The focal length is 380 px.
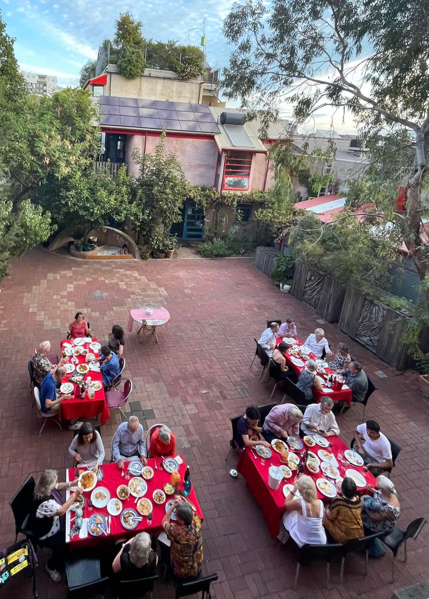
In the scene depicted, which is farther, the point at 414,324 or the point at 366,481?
the point at 414,324

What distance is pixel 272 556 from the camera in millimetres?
4864

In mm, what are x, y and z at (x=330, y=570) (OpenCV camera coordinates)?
(1454, 3408, 4791)

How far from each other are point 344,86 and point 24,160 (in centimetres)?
1049

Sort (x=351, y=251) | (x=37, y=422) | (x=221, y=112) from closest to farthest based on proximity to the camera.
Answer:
(x=37, y=422), (x=351, y=251), (x=221, y=112)

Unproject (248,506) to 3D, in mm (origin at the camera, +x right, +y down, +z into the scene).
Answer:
(488, 3007, 5510)

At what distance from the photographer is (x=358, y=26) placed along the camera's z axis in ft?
33.0

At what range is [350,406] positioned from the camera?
8.02 meters

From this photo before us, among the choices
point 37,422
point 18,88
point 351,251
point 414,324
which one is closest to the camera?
point 37,422

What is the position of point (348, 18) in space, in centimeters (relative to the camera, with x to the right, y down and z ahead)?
(355, -746, 1015)

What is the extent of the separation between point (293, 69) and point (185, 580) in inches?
487

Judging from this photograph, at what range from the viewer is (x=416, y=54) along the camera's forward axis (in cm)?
931

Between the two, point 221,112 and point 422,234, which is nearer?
point 422,234

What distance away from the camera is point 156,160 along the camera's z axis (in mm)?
15557

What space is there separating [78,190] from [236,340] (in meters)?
8.53

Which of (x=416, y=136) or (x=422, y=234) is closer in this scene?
(x=416, y=136)

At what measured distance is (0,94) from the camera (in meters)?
7.44

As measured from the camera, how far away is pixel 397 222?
382 inches

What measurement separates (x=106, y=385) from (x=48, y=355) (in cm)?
134

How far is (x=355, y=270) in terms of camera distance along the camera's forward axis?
36.5 ft

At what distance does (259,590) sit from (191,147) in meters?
17.8

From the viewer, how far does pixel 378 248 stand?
34.9ft

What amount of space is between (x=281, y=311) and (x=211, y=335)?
10.4ft
